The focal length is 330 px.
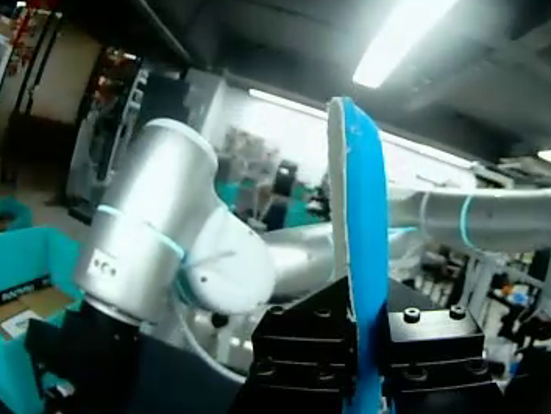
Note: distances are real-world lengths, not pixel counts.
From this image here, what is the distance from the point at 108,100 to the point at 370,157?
13.853ft

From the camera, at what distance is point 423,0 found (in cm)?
149.7

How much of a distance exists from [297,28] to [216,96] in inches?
70.57

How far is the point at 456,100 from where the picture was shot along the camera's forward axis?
3.448 meters

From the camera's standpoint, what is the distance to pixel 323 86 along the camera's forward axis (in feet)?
14.398

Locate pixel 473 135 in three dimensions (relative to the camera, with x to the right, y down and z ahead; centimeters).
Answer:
(276.2, -98.3, 395.6)

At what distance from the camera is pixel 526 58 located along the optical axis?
1.801 metres

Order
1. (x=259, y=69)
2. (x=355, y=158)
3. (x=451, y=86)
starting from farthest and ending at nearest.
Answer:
(x=259, y=69), (x=451, y=86), (x=355, y=158)

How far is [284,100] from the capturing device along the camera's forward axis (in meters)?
4.667

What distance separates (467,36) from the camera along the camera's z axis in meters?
2.241

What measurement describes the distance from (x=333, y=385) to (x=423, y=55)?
3574mm

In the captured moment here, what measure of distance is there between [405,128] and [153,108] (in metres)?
3.476

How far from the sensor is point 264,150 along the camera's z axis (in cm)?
475.4

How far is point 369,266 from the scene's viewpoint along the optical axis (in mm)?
90

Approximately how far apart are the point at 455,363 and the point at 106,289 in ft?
0.814

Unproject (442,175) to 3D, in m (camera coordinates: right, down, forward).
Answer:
(2.395, -0.422, 4.314)

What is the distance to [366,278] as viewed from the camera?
0.297ft

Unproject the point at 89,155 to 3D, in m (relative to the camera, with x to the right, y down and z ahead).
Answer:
(-2.290, -0.506, 3.503)

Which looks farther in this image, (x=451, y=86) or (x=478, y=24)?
(x=451, y=86)

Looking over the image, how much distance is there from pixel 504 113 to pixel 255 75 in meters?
3.463

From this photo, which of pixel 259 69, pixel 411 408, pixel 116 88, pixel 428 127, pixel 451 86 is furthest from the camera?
pixel 259 69

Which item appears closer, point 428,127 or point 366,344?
point 366,344

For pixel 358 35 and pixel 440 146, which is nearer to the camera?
pixel 358 35
